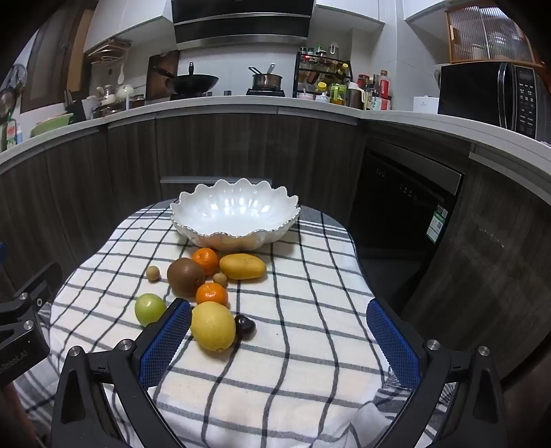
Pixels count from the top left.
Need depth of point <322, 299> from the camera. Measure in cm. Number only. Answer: 32.0
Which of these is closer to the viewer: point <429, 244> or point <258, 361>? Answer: point <258, 361>
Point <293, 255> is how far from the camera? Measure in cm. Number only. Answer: 41.5
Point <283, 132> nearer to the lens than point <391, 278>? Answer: no
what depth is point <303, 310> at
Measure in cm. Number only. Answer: 30.0
